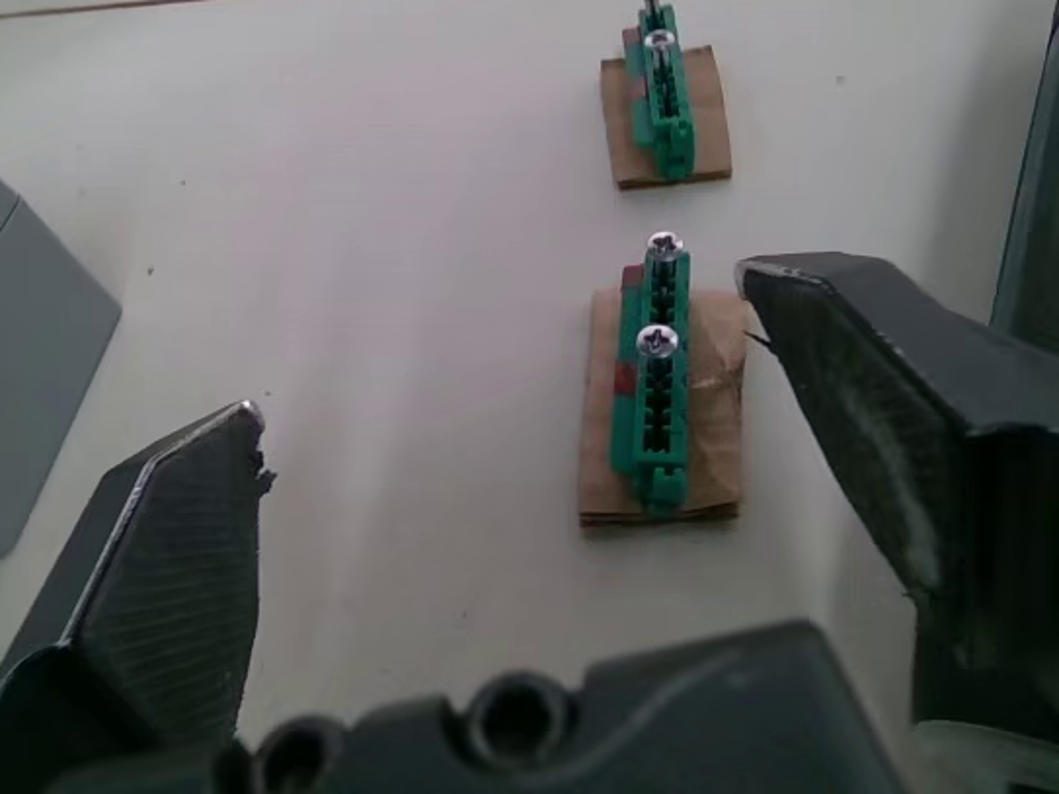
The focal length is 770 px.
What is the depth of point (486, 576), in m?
0.12
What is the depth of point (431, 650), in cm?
11.6
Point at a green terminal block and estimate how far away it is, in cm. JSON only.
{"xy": [654, 336], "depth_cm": 12.6}
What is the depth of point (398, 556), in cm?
12.5
